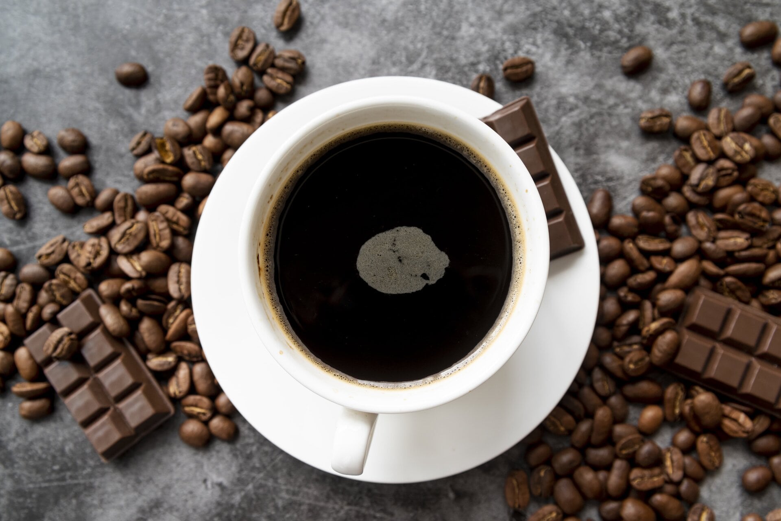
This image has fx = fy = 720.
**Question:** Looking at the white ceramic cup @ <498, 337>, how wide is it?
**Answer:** 0.090 m

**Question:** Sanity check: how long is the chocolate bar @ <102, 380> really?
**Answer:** 0.061 m

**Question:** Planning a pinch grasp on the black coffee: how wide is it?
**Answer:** 0.081 m

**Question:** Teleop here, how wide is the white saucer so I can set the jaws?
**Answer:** 0.140 m

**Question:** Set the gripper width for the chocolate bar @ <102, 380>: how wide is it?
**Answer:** 0.036 m

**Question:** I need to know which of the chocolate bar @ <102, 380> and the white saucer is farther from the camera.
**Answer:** the chocolate bar

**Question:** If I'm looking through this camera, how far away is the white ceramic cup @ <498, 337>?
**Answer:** 0.218 m

